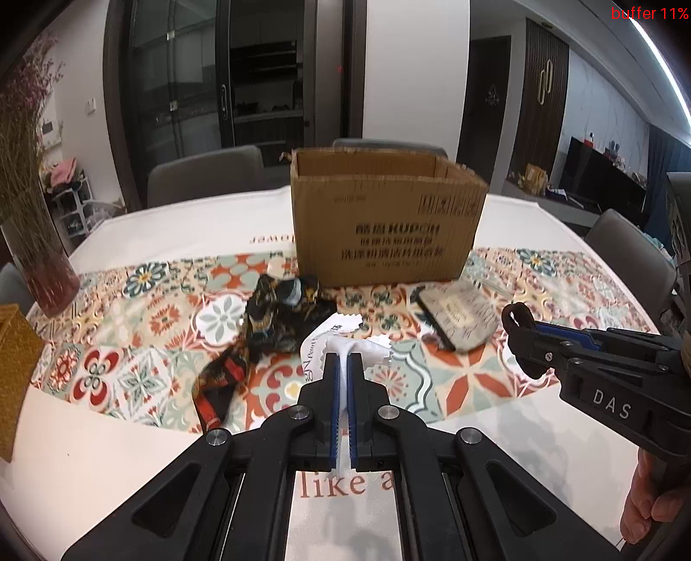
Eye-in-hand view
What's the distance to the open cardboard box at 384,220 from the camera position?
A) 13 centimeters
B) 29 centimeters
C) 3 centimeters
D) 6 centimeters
B
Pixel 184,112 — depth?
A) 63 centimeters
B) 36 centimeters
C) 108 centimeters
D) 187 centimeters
C
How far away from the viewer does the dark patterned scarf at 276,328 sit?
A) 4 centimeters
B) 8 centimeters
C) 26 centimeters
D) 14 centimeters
C
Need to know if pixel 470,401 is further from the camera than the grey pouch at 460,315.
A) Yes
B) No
B
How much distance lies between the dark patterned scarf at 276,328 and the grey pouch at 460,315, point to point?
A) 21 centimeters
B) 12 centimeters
A
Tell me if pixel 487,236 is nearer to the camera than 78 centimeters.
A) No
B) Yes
B
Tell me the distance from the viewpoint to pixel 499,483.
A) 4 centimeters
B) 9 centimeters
A
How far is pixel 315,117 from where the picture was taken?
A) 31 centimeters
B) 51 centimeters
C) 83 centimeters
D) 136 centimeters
D
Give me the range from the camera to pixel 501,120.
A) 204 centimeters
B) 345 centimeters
A
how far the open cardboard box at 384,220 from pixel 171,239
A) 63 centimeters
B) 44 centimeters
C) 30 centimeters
B
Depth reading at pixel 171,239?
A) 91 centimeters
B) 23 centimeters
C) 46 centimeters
C
